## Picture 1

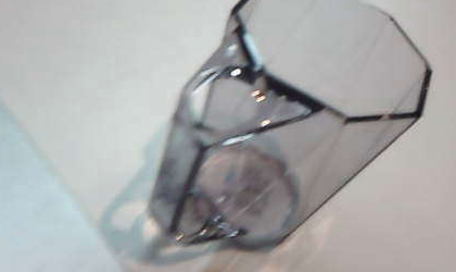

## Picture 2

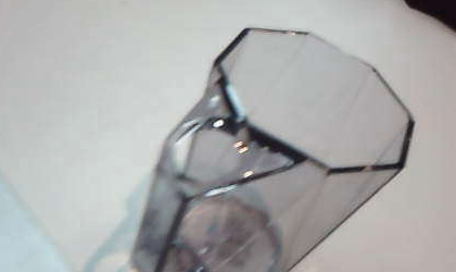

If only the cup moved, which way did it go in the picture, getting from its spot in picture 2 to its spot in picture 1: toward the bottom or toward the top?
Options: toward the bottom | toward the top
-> toward the top
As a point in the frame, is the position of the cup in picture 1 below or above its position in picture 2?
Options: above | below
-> above
